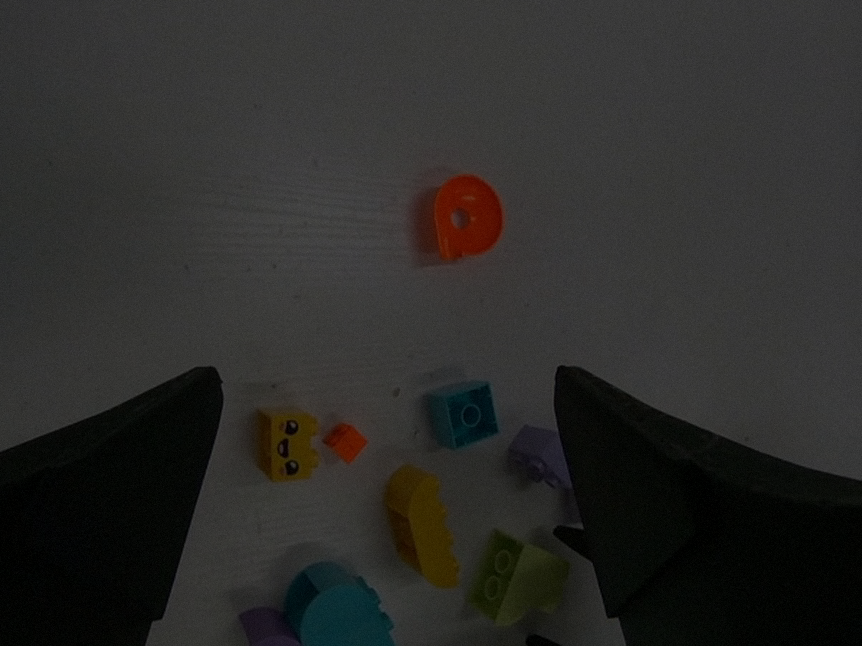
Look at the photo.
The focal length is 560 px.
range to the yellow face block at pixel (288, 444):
26.5cm.
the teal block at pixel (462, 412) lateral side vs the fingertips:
Right.
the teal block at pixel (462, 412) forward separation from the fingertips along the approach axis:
8.2cm.
